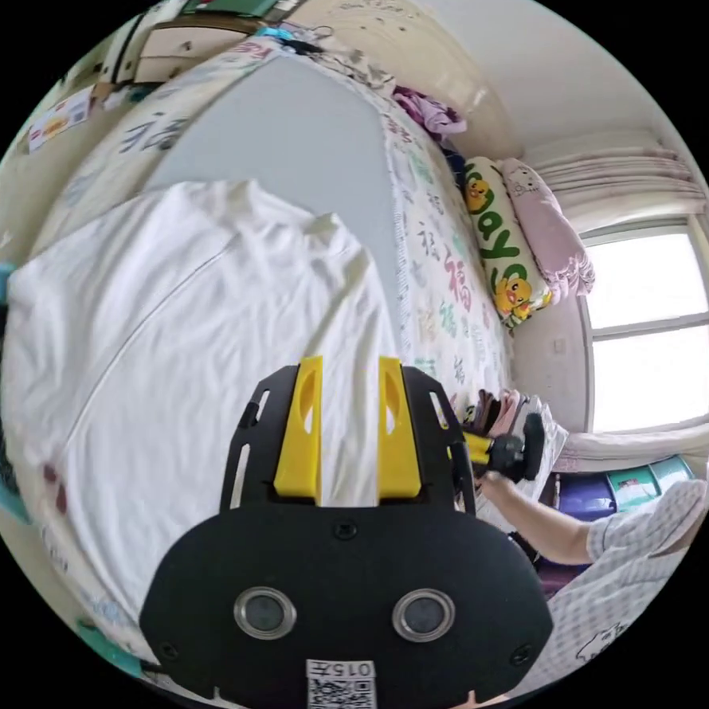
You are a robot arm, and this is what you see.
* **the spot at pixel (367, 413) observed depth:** 31.5 centimetres
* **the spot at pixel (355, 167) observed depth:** 38.5 centimetres
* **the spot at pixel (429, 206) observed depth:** 62.2 centimetres
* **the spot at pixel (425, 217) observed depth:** 57.9 centimetres
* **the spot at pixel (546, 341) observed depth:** 113.7 centimetres
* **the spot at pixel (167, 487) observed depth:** 14.2 centimetres
